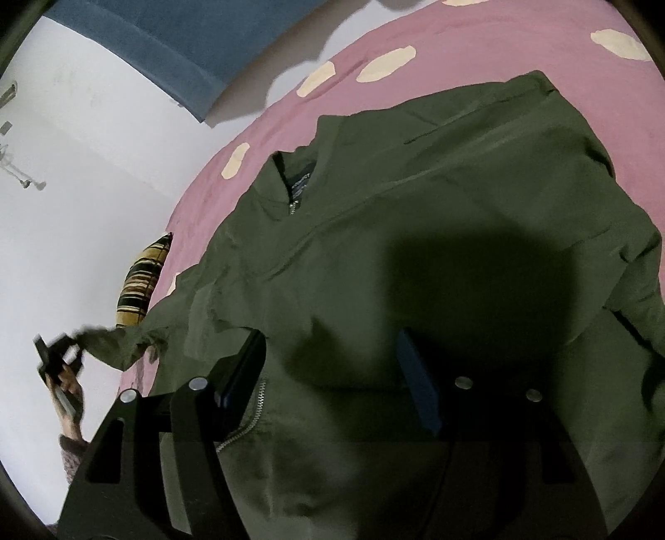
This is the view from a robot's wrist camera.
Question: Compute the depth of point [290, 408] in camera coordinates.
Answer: 14.8 cm

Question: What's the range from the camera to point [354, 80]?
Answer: 32.5 cm

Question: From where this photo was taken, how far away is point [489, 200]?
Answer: 10.7 cm

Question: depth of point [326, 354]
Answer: 14.3 cm

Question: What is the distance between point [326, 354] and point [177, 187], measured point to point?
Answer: 126.4 cm

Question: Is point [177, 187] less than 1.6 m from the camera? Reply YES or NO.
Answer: YES

